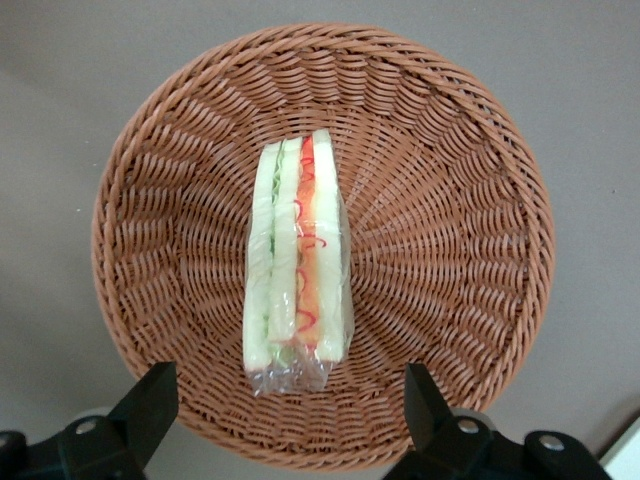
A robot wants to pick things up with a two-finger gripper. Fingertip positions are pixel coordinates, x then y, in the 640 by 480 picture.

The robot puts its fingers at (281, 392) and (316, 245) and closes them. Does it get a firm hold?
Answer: No

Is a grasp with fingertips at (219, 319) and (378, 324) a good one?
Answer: Yes

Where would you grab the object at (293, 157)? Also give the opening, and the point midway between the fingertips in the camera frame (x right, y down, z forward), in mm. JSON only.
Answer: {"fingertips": [[211, 282], [380, 264]], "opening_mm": 89, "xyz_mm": [-15, 15, 201]}

